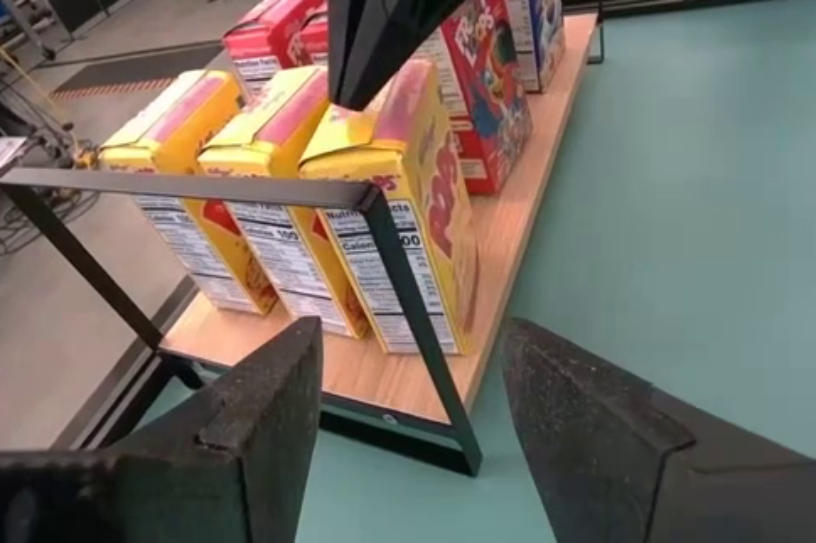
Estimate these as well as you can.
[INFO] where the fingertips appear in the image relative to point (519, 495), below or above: Above.
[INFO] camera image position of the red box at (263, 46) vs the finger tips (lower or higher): Higher.
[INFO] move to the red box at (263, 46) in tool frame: Left: 7.3 cm / up: 5.6 cm / forward: 25.9 cm.
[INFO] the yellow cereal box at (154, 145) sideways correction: Left: 10.8 cm.
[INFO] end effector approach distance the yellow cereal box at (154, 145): 15.6 cm.
